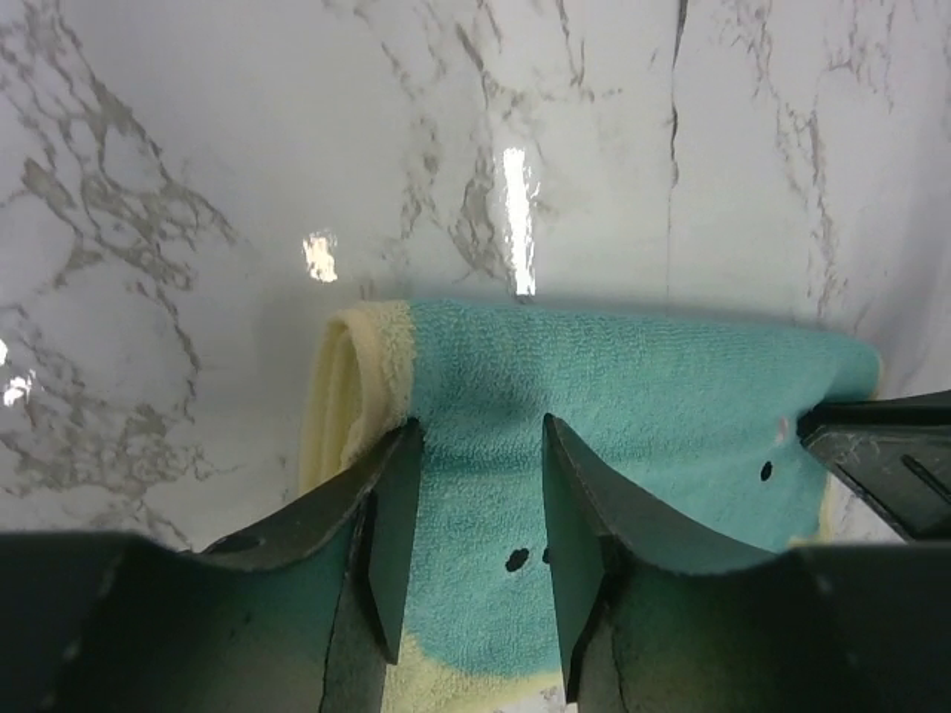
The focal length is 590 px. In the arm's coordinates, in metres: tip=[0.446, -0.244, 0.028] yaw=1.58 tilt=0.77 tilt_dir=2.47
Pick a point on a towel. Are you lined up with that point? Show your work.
Towel: at (691, 407)
Going straight down, the gripper lands at: (477, 431)
Gap right in the picture ≈ 0.085 m
Gap up in the picture ≈ -0.013 m (as if seen from straight overhead; perspective puts the point's pixel above the landing spot)
Picture right, in the arm's axes = (cos(yaw), sin(yaw)) = (cos(1.58), sin(1.58)) = (-0.009, 1.000)
Picture up, in the arm's axes = (-sin(yaw), cos(yaw)) = (-1.000, -0.009)
Move = gap right × picture right + gap up × picture up = 0.085 × (-0.009, 1.000) + (-0.013) × (-1.000, -0.009) = (0.012, 0.085) m
Target = tip + move = (0.446, -0.244) + (0.012, 0.085) = (0.458, -0.159) m
Distance to move = √(0.012² + 0.085²) = 0.086 m
Lined up (within 0.02 m)? 0.086 ≥ 0.02, so no
